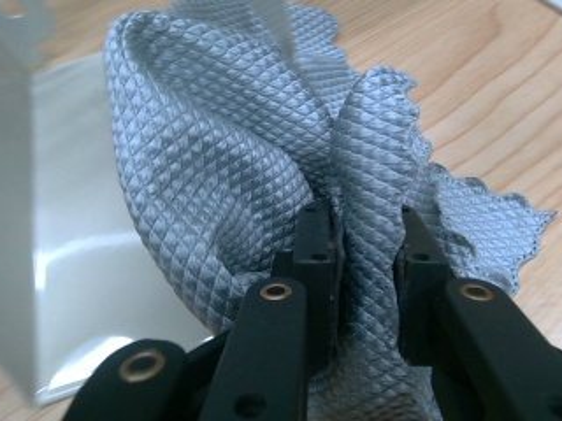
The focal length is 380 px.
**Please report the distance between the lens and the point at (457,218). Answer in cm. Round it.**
Somewhere near 10 cm.

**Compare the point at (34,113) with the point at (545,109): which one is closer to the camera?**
That's the point at (545,109).

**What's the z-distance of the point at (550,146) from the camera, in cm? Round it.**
It's 13 cm away.

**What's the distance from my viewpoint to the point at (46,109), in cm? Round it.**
About 17 cm from the camera.

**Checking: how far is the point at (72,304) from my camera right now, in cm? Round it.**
It's 13 cm away.

